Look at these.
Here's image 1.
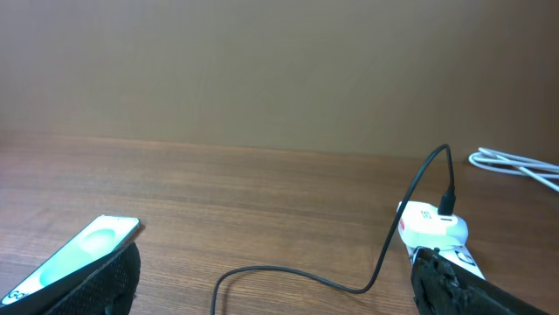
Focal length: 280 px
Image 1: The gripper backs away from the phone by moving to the right.
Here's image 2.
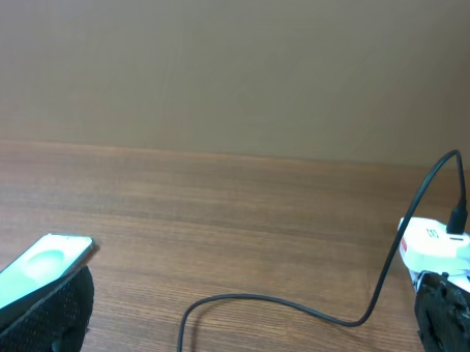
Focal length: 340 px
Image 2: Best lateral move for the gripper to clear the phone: right.
